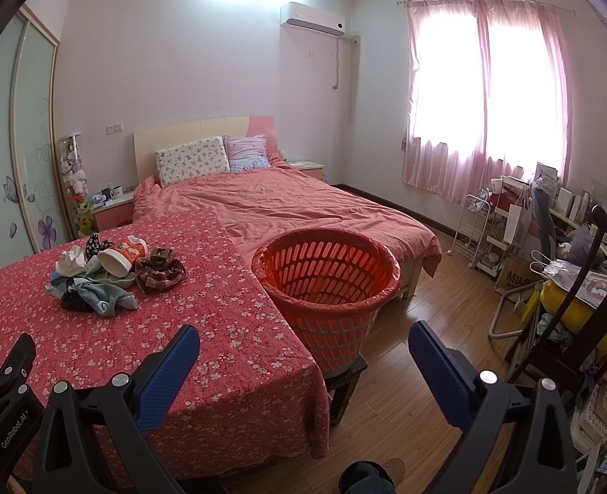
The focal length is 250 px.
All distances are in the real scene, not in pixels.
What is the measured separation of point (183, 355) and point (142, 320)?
26.6 centimetres

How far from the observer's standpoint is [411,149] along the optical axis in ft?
7.475

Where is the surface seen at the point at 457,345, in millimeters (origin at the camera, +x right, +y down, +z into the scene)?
(796, 498, 1049)

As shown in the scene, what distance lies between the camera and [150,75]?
158.2cm

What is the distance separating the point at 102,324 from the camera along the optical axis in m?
0.264

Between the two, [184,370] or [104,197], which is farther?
[104,197]

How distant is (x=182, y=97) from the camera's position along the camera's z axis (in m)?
1.863

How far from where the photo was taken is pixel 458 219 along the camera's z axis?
208.6 cm

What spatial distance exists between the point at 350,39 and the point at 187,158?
2527 mm

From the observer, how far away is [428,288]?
4.862ft

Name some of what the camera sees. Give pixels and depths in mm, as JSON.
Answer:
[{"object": "orange basket", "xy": [326, 289], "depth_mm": 619}]

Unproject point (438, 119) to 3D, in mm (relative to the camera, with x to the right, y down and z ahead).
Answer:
(1273, -1216, 1925)

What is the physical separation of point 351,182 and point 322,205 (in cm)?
191.6

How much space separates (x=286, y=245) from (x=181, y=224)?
10.70 inches

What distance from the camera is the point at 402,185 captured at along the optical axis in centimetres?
257.4

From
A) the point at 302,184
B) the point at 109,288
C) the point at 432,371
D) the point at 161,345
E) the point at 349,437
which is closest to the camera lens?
the point at 432,371

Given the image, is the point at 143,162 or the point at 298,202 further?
the point at 143,162

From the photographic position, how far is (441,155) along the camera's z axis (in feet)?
6.645
